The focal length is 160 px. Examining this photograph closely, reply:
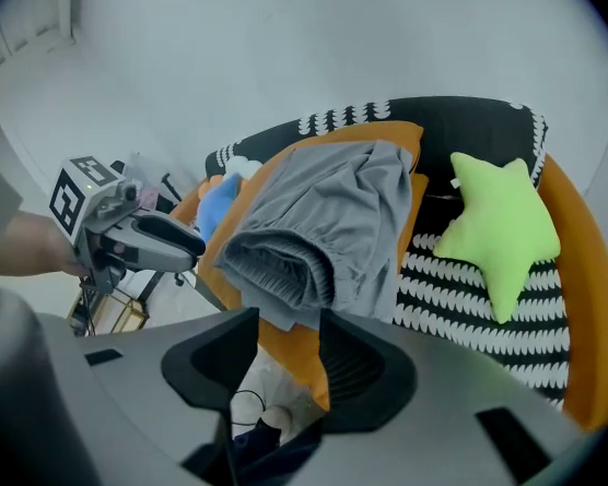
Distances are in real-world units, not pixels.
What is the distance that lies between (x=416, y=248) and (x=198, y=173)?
1.575 metres

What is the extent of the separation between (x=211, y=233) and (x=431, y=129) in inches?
34.29

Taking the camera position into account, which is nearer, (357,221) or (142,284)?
(357,221)

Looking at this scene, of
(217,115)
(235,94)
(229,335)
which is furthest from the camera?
(217,115)

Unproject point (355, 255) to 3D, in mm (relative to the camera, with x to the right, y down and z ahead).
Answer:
(43, 10, 134)

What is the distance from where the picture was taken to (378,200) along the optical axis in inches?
5.89

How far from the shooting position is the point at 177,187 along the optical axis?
1.321 metres

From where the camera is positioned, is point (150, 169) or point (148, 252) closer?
point (148, 252)

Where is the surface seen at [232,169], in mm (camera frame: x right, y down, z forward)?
(-348, -356, 713)

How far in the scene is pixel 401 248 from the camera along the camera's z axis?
0.355m

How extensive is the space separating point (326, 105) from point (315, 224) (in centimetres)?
53.1

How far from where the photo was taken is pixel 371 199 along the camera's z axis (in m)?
0.146

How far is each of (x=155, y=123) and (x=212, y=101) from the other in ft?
2.786

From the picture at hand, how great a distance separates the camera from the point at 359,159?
18.7 centimetres

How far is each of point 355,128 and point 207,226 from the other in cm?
67.6

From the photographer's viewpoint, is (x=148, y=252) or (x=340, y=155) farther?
(x=340, y=155)

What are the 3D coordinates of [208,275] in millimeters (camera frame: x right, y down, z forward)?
(-190, 68, 298)

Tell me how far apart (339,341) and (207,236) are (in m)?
0.757

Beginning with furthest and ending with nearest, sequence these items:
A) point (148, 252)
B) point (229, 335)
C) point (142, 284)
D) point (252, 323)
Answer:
point (142, 284), point (148, 252), point (252, 323), point (229, 335)

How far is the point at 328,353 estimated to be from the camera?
0.292 feet

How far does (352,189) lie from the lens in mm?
154

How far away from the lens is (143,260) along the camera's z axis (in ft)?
0.411

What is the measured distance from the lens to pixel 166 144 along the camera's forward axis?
3.354 feet
